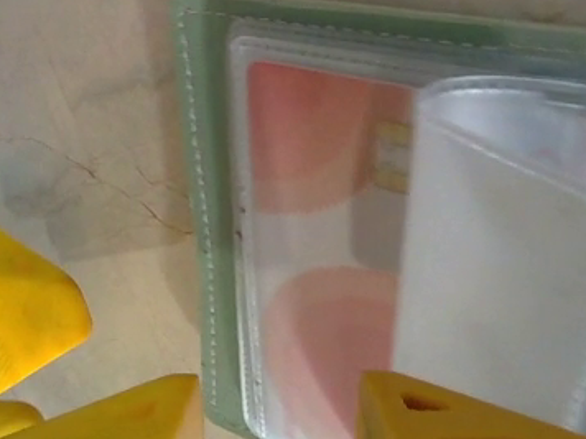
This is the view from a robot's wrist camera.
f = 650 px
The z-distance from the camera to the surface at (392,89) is 9.1 centimetres.
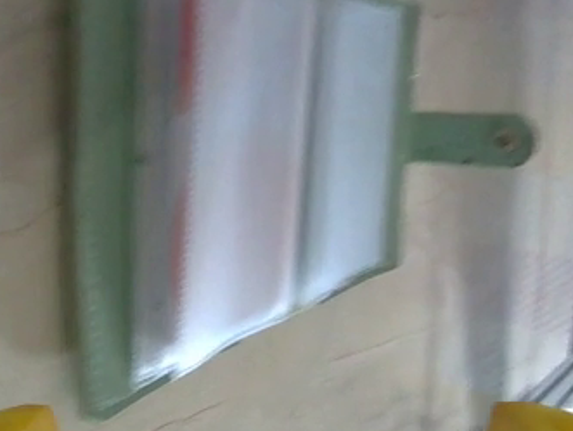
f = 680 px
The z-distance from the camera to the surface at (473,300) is 39.8 centimetres.
